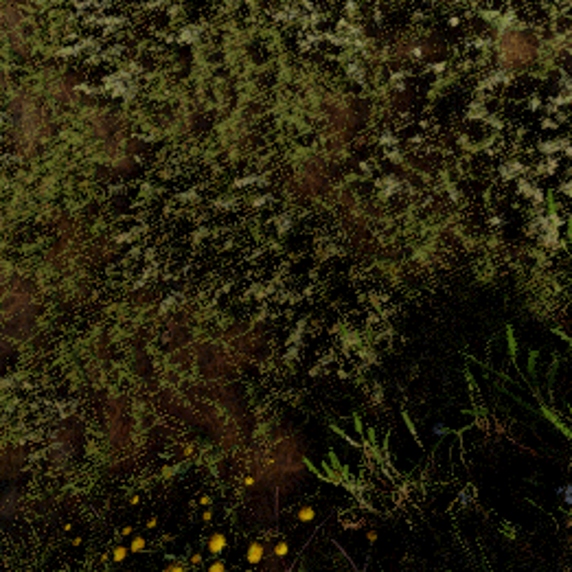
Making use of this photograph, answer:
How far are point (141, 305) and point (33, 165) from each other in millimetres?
635

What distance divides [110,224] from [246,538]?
109cm

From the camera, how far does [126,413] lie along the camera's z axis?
247cm

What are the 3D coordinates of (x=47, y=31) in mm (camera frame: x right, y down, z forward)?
(-798, -846, 2209)

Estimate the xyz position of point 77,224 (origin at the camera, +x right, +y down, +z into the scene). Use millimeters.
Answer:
(-729, -218, 2378)

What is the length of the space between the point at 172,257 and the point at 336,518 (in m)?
0.94

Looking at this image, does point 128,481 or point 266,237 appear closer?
point 266,237

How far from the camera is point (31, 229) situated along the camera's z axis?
2446 millimetres

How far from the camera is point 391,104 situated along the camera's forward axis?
2.07 meters

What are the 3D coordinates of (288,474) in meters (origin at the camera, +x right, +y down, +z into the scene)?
(0.00, 0.59, 2.31)

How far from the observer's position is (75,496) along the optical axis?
2.50 meters

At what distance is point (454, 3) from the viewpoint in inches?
72.3

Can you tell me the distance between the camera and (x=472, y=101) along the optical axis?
1892 millimetres

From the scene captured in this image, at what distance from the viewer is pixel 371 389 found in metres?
2.16

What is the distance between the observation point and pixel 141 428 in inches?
96.2

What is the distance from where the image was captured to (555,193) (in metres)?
1.98

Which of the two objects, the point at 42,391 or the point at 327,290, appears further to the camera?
the point at 42,391

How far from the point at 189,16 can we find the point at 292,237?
2.58 ft

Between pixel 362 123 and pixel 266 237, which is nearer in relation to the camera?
pixel 362 123

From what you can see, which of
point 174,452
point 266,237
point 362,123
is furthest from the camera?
point 174,452

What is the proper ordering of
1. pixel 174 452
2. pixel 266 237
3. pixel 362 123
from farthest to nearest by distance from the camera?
pixel 174 452, pixel 266 237, pixel 362 123

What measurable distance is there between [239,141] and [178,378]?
829 mm

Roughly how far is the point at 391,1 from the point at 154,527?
5.89 feet
